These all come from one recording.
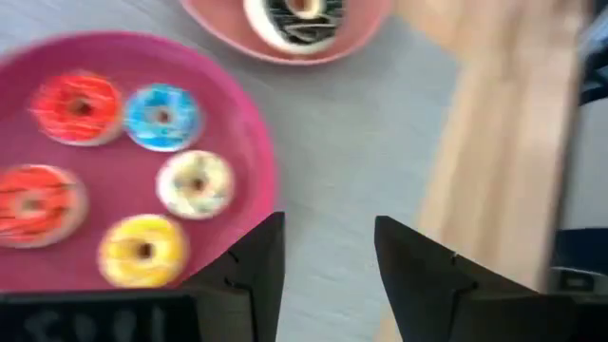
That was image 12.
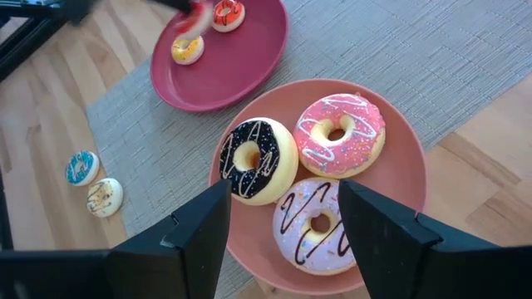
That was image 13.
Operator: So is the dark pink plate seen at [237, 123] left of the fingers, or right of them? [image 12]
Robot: Hmm, left.
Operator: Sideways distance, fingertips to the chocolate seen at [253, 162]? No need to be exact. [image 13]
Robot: 2 cm to the left or so.
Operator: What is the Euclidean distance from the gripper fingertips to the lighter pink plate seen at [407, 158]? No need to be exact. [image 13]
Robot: The fingertips are 16 cm from the lighter pink plate seen at [407, 158].
